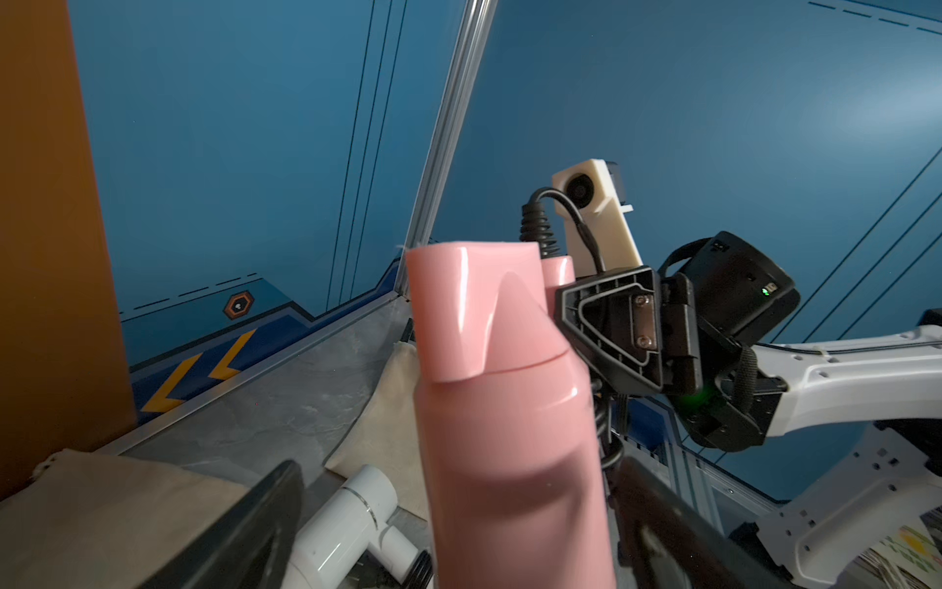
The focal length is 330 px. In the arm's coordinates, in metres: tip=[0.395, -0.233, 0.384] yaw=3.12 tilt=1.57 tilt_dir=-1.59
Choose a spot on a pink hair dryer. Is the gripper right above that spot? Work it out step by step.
Pink hair dryer: pixel (505, 418)
Going straight down, the gripper lands at: (448, 503)
Offset right in the picture ≈ 0.007 m
Offset up in the picture ≈ 0.006 m
Picture right, in the arm's axes = (cos(yaw), sin(yaw)) = (cos(3.12), sin(3.12)) = (-1.000, 0.022)
Picture up, in the arm's axes = (-sin(yaw), cos(yaw)) = (-0.022, -1.000)
Move = offset right · picture right + offset up · picture up = 0.007 · (-1.000, 0.022) + 0.006 · (-0.022, -1.000) = (-0.007, -0.006) m
Goal = tip + move = (0.395, -0.233) + (-0.007, -0.006) = (0.388, -0.239) m
Distance to move = √((-0.007)² + (-0.006)²) = 0.009 m
Lined up (within 0.02 m)? 0.009 < 0.02, so yes
